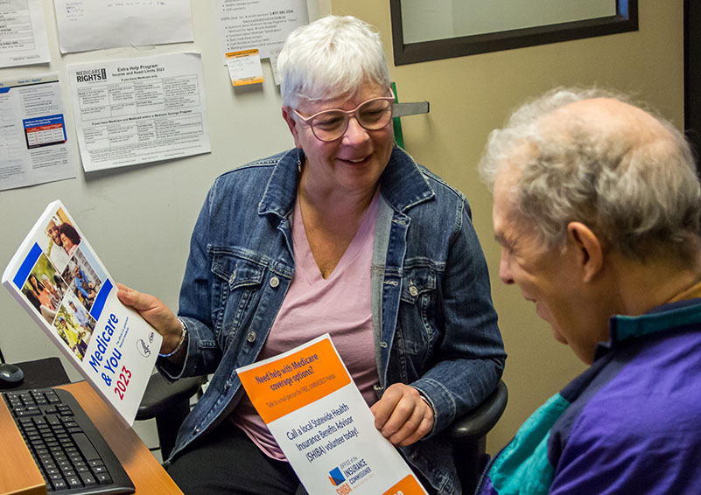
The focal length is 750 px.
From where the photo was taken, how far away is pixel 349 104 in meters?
1.39

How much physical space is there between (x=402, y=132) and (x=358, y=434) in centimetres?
110

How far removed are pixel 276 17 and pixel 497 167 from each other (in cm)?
128

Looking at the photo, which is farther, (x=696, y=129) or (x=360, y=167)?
(x=696, y=129)

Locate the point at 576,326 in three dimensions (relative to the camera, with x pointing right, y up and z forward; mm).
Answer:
(268, -94, 892)

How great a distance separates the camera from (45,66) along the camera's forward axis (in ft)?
5.90

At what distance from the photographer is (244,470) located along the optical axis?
4.68 ft

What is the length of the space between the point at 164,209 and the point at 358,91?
2.64 ft

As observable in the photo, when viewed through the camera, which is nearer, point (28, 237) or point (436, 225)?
point (28, 237)

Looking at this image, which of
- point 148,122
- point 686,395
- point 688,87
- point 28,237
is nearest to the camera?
point 686,395

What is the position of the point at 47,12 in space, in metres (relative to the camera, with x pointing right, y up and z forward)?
(-0.72, 0.56, 1.78)

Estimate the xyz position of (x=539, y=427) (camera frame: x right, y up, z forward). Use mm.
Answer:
(228, -217, 906)

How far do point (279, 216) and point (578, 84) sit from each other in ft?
4.15

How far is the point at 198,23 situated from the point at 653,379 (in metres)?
1.54

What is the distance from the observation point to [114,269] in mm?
1958

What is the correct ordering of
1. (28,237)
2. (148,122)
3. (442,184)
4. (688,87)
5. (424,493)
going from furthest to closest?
(688,87), (148,122), (442,184), (424,493), (28,237)

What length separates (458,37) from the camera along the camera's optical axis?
223cm

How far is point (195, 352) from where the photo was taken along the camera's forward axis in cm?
149

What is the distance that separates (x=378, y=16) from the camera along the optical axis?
209 cm

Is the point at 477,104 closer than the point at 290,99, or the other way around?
the point at 290,99

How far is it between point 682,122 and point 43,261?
85.1 inches

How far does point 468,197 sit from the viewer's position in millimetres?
2285

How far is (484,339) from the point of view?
58.5 inches
